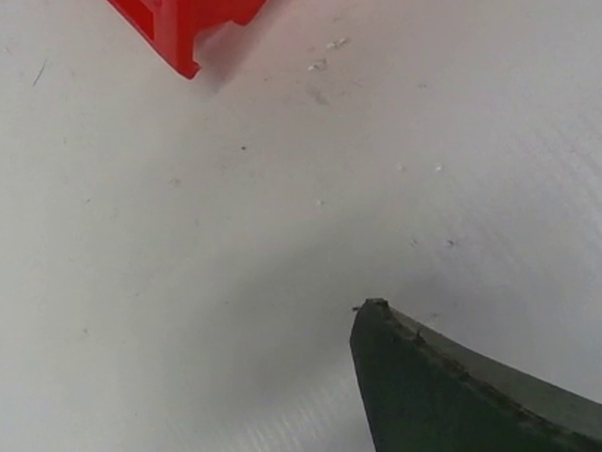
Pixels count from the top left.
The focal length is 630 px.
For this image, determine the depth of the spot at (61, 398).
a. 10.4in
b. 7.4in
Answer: a
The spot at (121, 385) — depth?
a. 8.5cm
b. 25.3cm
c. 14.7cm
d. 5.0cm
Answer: b
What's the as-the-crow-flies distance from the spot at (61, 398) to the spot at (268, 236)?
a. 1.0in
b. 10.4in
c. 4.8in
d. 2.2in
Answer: c
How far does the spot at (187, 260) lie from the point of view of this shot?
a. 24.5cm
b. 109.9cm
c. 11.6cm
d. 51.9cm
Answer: a
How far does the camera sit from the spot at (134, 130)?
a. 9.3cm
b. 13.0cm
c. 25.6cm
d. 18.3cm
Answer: c
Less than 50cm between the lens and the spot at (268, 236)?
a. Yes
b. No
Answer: a
